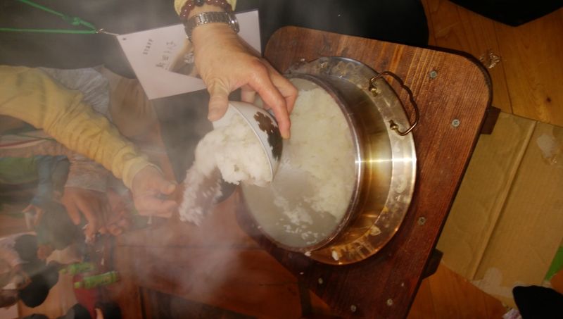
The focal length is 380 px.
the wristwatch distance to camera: 40.4cm.
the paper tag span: 17.5cm.
